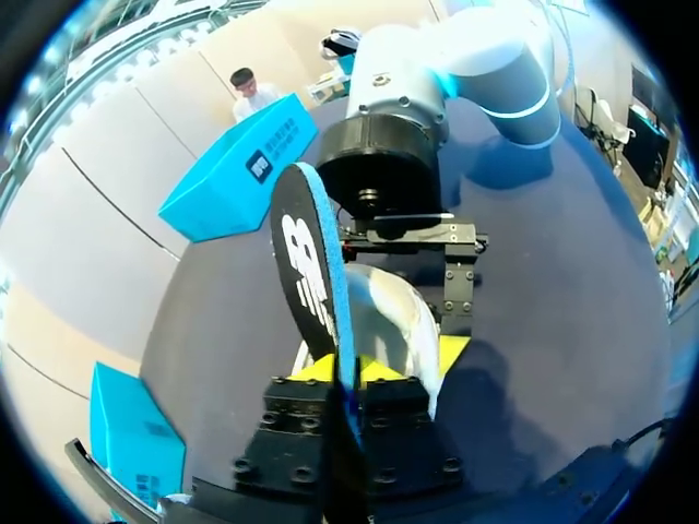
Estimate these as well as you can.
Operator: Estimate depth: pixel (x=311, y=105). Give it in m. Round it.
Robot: 2.04
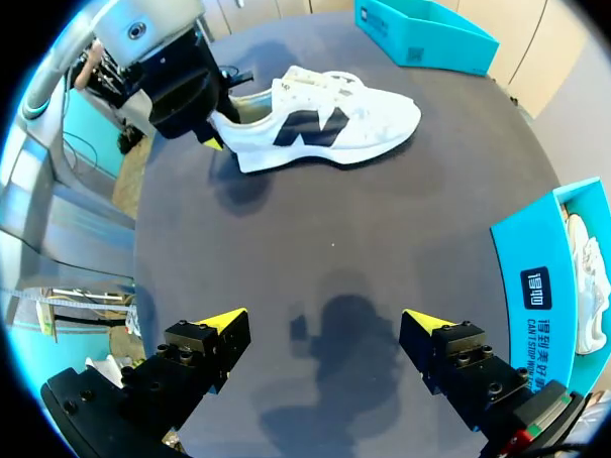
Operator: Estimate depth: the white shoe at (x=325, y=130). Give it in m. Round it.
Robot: 0.27
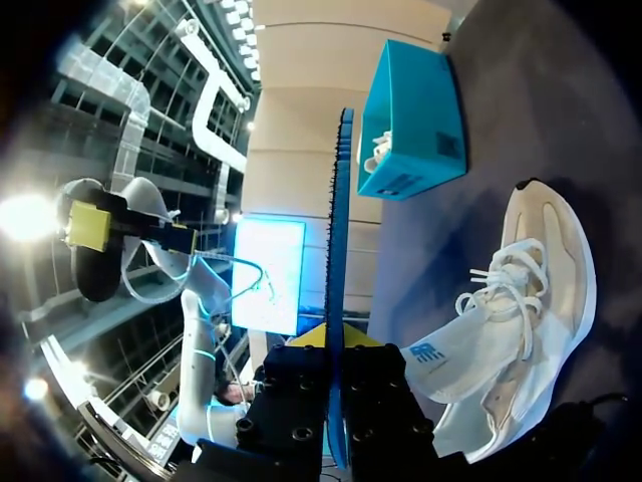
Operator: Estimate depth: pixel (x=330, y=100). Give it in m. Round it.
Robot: 1.84
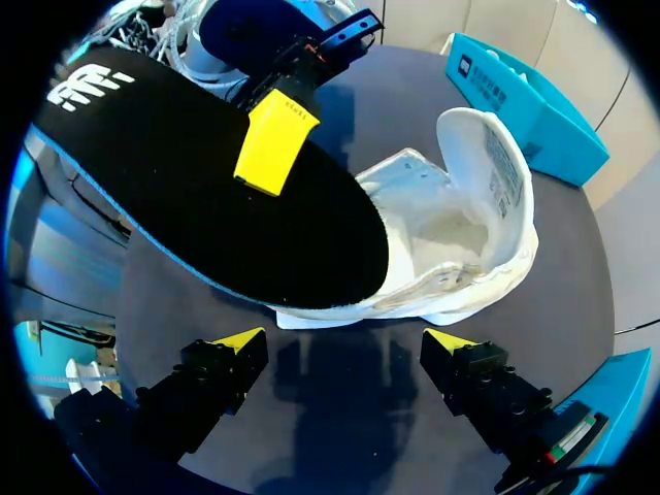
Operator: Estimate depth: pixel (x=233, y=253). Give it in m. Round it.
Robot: 0.07
